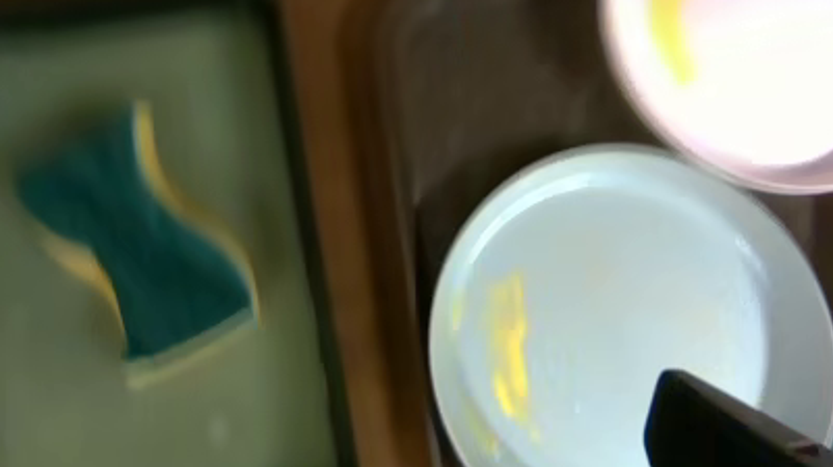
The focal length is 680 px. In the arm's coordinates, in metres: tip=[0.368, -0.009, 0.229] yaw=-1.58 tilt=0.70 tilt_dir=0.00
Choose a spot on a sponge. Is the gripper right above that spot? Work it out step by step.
Sponge: pixel (165, 266)
Going straight down, the gripper lands at: (318, 360)
Offset right in the picture ~ -0.069 m
Offset up in the picture ~ 0.040 m
Picture right, in the arm's axes = (cos(yaw), sin(yaw)) = (cos(-1.58), sin(-1.58)) = (-0.009, -1.000)
Picture up, in the arm's axes = (-sin(yaw), cos(yaw)) = (1.000, -0.009)
Move = offset right * picture right + offset up * picture up = -0.069 * (-0.009, -1.000) + 0.040 * (1.000, -0.009) = (0.041, 0.069) m
Target = tip + move = (0.368, -0.009) + (0.041, 0.069) = (0.409, 0.060) m
Distance to move = sqrt(0.041**2 + 0.069**2) = 0.080 m
Lined up (within 0.02 m)? 0.080 >= 0.02, so no
